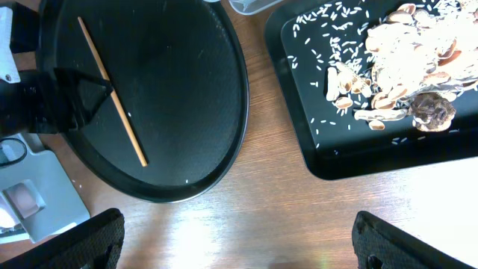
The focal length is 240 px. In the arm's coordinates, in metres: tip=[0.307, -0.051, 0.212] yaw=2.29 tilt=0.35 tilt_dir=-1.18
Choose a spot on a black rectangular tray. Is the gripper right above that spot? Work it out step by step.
Black rectangular tray: at (355, 152)
Going straight down, the gripper lands at: (294, 113)
Error right in the image: about 0.072 m
Error up in the image: about -0.047 m
Image right, in the arm's axes = (cos(yaw), sin(yaw)) = (cos(2.29), sin(2.29)) = (-0.659, 0.752)
Image up, in the arm's axes = (-sin(yaw), cos(yaw)) = (-0.752, -0.659)
Move = error right * image right + error up * image up = 0.072 * (-0.659, 0.752) + (-0.047) * (-0.752, -0.659) = (-0.012, 0.085) m
Goal = tip + move = (0.307, -0.051) + (-0.012, 0.085) = (0.295, 0.034) m
Length of the move = sqrt((-0.012)^2 + 0.085^2) = 0.086 m
Lined up (within 0.02 m)? 0.086 >= 0.02, so no
